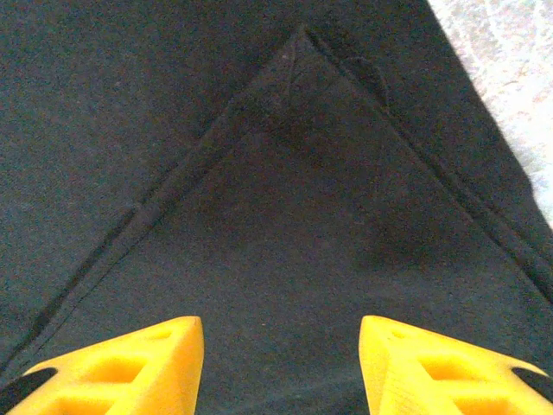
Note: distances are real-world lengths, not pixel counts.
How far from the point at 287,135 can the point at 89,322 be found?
115 mm

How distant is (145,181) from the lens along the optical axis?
0.381 feet

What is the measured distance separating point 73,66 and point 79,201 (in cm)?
4.6

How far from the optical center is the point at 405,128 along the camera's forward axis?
10.0cm

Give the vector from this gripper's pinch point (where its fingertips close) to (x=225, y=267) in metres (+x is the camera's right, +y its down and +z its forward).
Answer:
(-0.020, -0.012, 0.031)

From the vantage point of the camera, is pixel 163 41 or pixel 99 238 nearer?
pixel 163 41

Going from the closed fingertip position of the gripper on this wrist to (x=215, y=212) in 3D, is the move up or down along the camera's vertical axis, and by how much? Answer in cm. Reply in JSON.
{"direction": "up", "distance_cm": 3.3}

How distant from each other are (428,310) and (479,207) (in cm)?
4.1

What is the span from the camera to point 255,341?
0.134m

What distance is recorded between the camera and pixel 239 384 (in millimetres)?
143

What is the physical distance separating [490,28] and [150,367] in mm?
115

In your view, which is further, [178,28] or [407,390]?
[178,28]

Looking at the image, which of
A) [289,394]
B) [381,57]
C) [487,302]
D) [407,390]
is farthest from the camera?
[289,394]

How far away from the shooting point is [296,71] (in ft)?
0.323

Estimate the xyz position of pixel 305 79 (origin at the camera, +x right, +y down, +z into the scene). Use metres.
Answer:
(0.007, -0.037, 0.099)

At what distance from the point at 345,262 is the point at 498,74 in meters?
0.072

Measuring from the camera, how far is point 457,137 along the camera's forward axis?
99 mm

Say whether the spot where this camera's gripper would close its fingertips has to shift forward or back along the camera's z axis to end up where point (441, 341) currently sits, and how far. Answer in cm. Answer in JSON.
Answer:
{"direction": "back", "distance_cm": 2.0}

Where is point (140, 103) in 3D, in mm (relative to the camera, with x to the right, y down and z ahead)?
(-45, -32, 107)

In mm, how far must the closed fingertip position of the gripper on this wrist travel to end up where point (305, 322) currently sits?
37

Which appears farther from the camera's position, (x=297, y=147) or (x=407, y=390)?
(x=297, y=147)

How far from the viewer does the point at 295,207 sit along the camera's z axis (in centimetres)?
11.3

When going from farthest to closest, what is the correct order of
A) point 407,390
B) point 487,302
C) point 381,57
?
1. point 487,302
2. point 381,57
3. point 407,390

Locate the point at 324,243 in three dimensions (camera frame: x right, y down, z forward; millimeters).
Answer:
(15, 13, 116)

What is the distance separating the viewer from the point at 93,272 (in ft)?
0.435

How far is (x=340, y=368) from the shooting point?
13.4 centimetres

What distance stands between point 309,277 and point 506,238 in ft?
0.215
